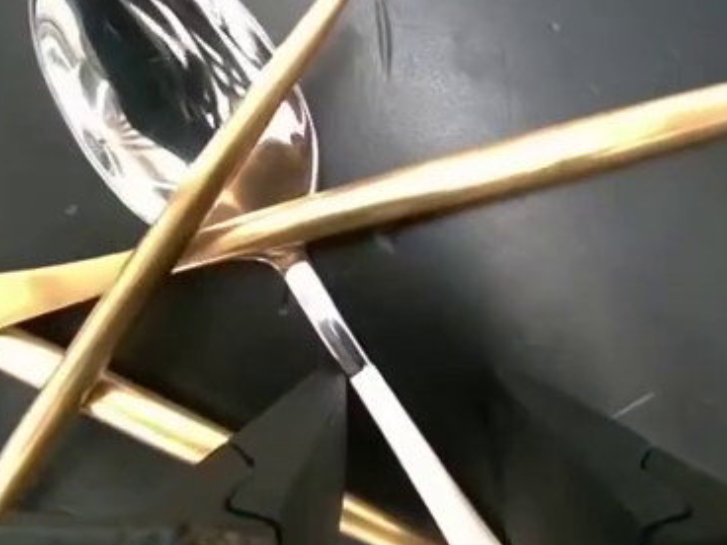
Measured in 3D, the distance from the point at (483,115) to the point at (346,14) is 2.8cm.
The range from the camera to the point at (91,259) is 10.8cm.
The point at (639,87) is at a depth of 10.7cm.
